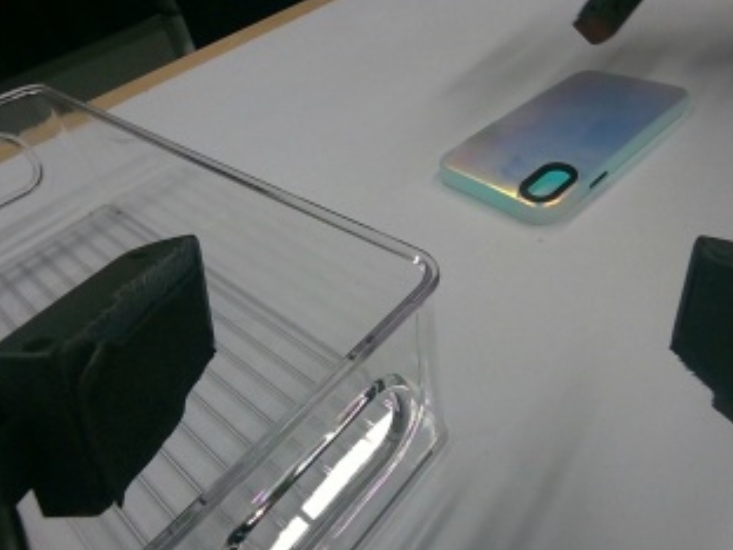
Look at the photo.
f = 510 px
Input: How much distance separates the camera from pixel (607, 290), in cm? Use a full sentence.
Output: The estimated depth of pixel (607, 290) from the camera is 19.9cm.
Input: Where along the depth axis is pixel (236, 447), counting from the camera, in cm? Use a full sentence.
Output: In camera coordinates, pixel (236, 447) has a depth of 17.8cm.
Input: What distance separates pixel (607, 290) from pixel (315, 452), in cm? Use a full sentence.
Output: The direct distance between pixel (607, 290) and pixel (315, 452) works out to 14.6cm.
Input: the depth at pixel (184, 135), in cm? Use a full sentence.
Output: Along the camera's viewing axis, pixel (184, 135) is 37.0cm out.
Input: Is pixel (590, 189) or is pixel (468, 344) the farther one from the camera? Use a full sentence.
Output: Comparing pixel (468, 344) and pixel (590, 189), the more distant object is pixel (590, 189).
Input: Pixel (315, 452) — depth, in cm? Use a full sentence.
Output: The distance from the camera to pixel (315, 452) is 10.6cm.
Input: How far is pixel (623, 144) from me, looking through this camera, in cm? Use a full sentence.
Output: In camera coordinates, pixel (623, 144) has a depth of 25.9cm.
